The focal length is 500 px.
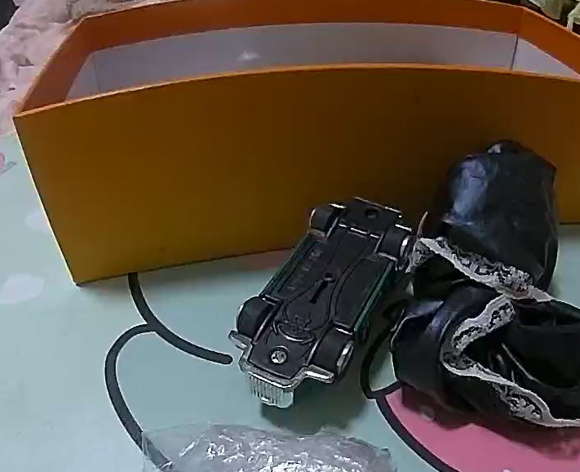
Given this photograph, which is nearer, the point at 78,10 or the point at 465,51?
the point at 465,51

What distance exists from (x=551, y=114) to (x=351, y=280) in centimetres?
9.2

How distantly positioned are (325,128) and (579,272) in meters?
0.108

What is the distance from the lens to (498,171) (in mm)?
127

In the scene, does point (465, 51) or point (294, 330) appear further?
point (465, 51)

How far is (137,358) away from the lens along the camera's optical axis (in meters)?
0.137

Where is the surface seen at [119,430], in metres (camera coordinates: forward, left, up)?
(0.119, 0.045, -0.049)

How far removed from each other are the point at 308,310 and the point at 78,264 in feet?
0.269

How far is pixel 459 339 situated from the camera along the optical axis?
0.111 m

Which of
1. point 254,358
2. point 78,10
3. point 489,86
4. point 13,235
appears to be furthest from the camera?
point 78,10

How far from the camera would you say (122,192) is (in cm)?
14.2

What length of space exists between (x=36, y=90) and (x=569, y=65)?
231 mm

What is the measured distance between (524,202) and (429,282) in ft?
0.114

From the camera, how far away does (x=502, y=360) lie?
112mm

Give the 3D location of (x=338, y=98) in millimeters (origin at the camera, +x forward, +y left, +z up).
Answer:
(135, -13, 38)

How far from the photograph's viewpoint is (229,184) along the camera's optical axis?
0.148 meters

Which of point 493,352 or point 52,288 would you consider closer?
point 493,352

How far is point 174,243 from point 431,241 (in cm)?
8.0

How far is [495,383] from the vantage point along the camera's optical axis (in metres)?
0.109

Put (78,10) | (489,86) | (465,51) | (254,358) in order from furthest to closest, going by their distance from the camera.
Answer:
(78,10) > (465,51) > (489,86) > (254,358)

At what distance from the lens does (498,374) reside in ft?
0.359

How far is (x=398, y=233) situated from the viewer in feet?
0.448

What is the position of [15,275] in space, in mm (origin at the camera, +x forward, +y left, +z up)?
(169, 102, -10)
